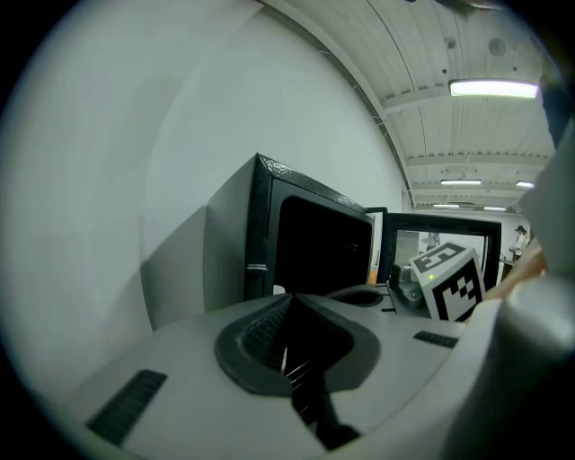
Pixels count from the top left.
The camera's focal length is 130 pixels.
[INFO] closer one (the spot at pixel 257,175, the spot at pixel 377,185): the spot at pixel 257,175
[INFO] deeper object, the spot at pixel 366,223 vs the spot at pixel 409,189: the spot at pixel 409,189
[INFO] front-most of the spot at pixel 330,145, the spot at pixel 233,131: the spot at pixel 233,131
[INFO] camera-to-spot at pixel 346,110 distance: 97 centimeters
